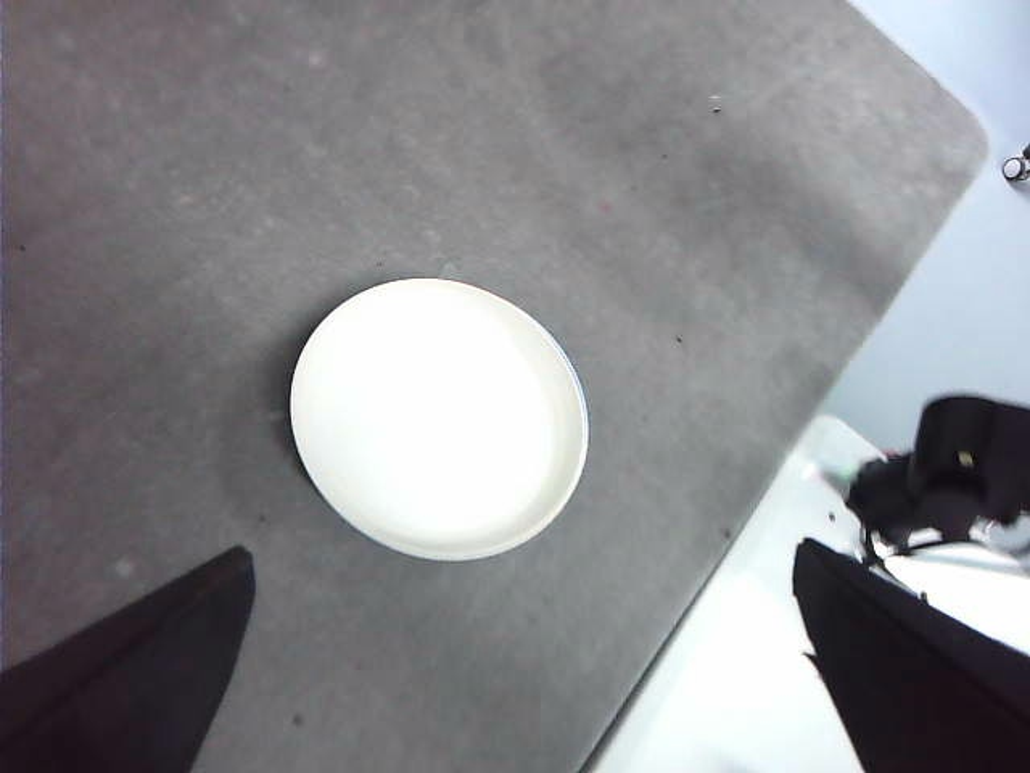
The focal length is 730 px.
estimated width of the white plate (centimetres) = 20.5
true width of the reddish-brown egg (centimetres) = no reddish-brown egg in view
